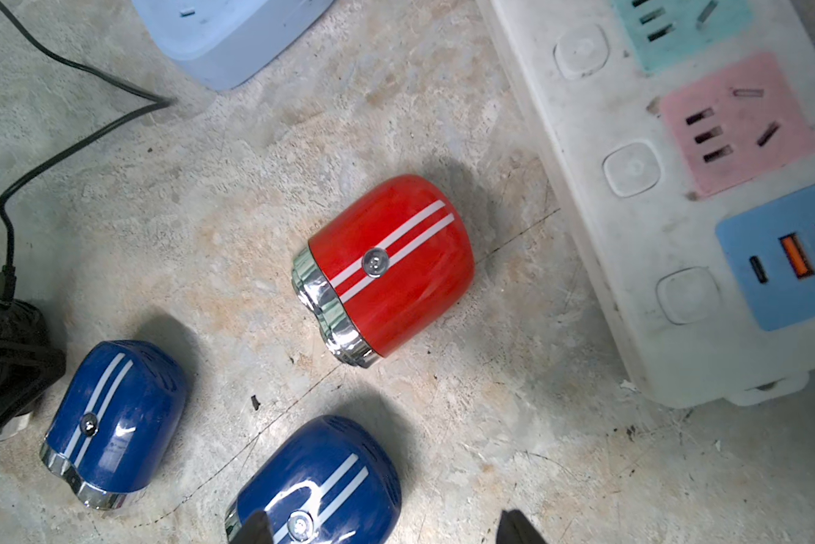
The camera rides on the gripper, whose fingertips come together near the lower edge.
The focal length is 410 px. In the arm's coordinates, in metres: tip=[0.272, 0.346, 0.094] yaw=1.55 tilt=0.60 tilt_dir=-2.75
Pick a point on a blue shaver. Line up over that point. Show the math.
Blue shaver: at (332, 510)
Going straight down, the gripper lands at: (432, 443)
Error right in the image ~ -0.036 m
Error up in the image ~ -0.021 m
Image right, in the arm's axes = (cos(yaw), sin(yaw)) = (cos(1.55), sin(1.55)) = (0.021, 1.000)
Image up, in the arm's axes = (-sin(yaw), cos(yaw)) = (-1.000, 0.021)
Move = error right * image right + error up * image up = -0.036 * (0.021, 1.000) + (-0.021) * (-1.000, 0.021) = (0.020, -0.036) m
Goal = tip + move = (0.272, 0.346) + (0.020, -0.036) = (0.292, 0.310) m
Distance to move = sqrt(0.020**2 + (-0.036)**2) = 0.041 m
Lined up before the move (within 0.02 m)? 0.041 >= 0.02, so no
